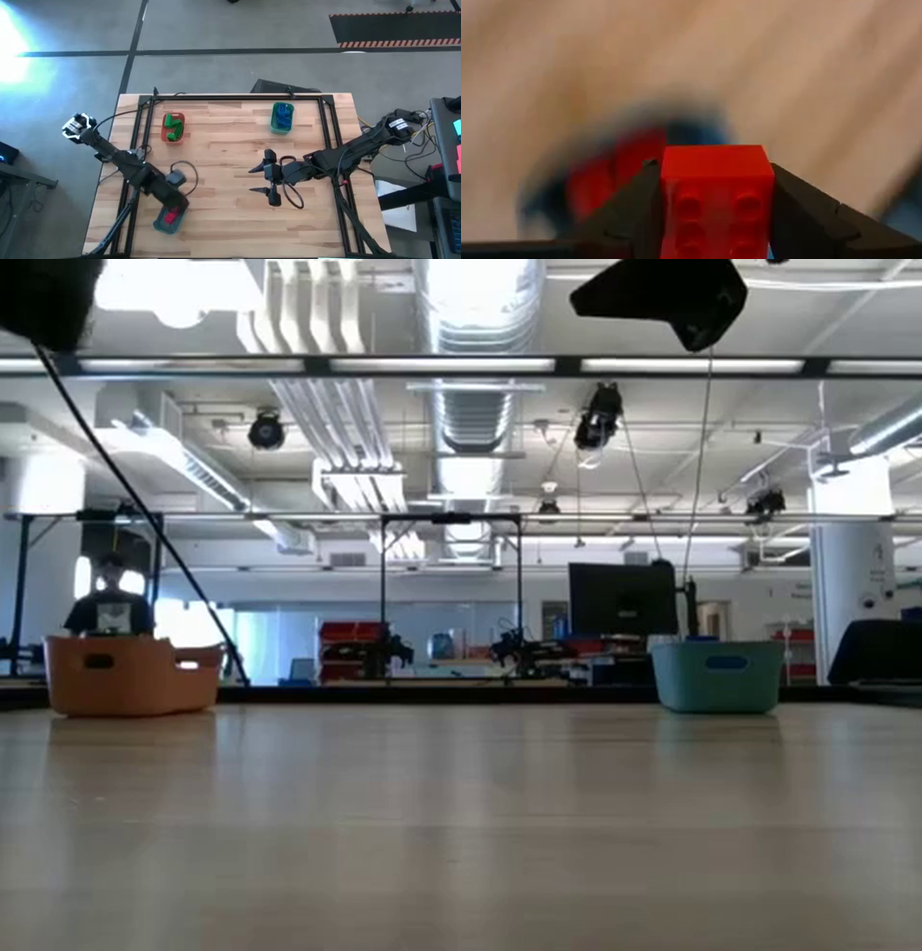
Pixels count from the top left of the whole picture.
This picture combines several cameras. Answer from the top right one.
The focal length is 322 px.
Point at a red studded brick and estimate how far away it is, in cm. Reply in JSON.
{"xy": [717, 221], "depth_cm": 8.6}
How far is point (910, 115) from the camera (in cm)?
27.2
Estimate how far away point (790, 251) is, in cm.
7.9
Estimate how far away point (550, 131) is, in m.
0.186
